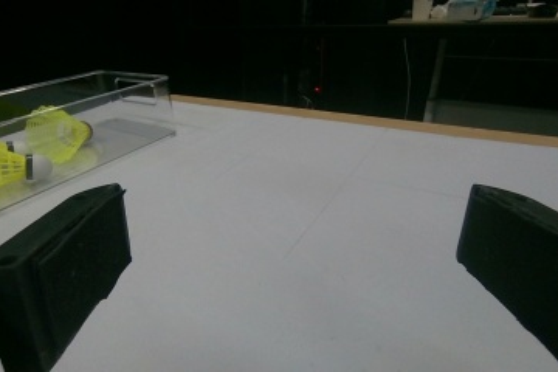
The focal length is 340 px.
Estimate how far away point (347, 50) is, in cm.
165.3
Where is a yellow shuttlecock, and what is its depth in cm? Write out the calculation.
Pixel: (58, 134)
Endpoints: (29, 121), (78, 147)
Size in the image = √((78 − 29)² + (147 − 121)²) = 55 px
True size ≈ 5.1 cm
Depth = focal length × true size / size in the image = 340 × 5.1 / 55 = 31.5 cm
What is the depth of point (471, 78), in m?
1.380
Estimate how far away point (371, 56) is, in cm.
157.9
